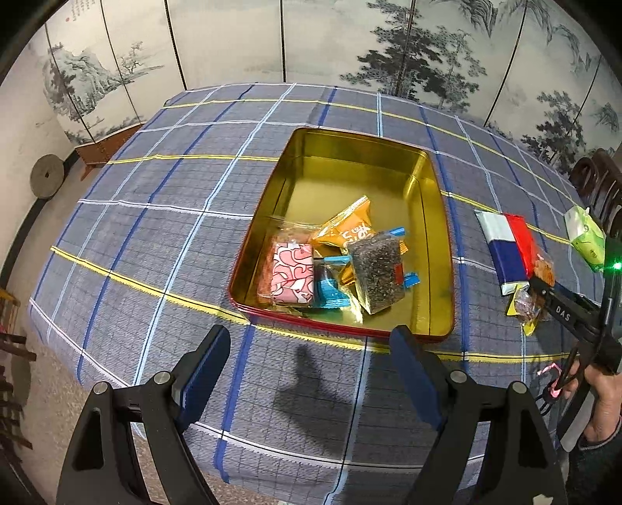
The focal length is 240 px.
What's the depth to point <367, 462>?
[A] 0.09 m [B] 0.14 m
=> B
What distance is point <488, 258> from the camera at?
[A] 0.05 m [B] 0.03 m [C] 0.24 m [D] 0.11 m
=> C
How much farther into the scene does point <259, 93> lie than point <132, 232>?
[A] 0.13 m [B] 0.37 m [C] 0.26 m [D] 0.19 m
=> D
